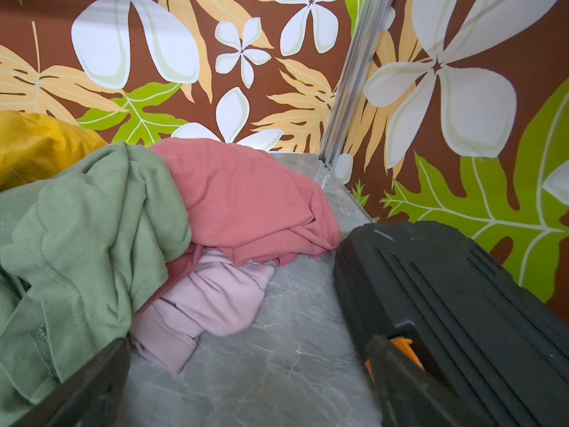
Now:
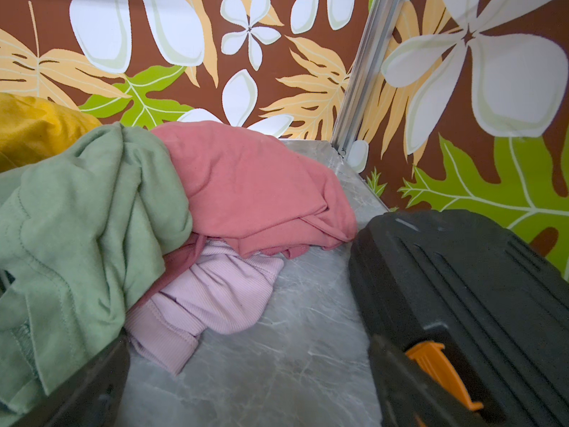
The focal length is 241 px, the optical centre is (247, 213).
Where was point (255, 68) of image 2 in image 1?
[247, 86]
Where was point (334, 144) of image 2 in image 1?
[321, 157]
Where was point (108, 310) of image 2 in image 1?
[116, 314]
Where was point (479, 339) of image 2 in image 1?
[440, 334]
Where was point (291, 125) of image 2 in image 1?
[281, 139]
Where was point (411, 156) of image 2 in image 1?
[391, 170]
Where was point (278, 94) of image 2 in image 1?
[269, 110]
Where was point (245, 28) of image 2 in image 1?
[237, 50]
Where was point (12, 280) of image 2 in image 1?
[27, 287]
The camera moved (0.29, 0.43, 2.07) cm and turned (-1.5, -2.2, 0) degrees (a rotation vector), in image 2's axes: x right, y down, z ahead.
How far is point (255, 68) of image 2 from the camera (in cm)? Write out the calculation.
Match in image 1: (247, 86)
Lens distortion: small, but non-square pixels can throw off triangulation
Depth by eye ≈ 41.6 cm
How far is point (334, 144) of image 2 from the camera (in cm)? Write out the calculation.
Match in image 1: (321, 157)
Lens distortion: small
Without the rotation = (321, 157) rotated by (1.5, 2.2, 0) degrees = (332, 150)
Parallax in y = 150 - 144 = 6 px, too small to triangulate
Depth by eye ≈ 51.8 cm
